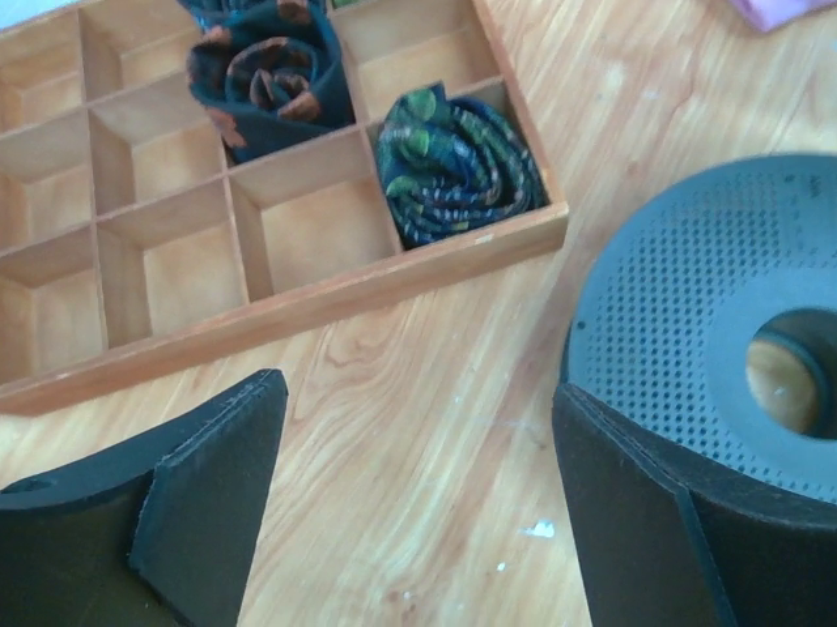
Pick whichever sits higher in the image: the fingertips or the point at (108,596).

the fingertips

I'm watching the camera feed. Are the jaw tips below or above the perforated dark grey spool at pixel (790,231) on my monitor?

below

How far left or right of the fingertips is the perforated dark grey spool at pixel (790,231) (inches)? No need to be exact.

right 6 in

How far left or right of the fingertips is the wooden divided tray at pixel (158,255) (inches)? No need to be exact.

left 7 in

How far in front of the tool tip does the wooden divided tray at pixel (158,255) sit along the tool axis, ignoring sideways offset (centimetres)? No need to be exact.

roughly 18 cm

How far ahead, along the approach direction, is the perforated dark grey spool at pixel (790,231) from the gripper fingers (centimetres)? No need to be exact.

roughly 11 cm

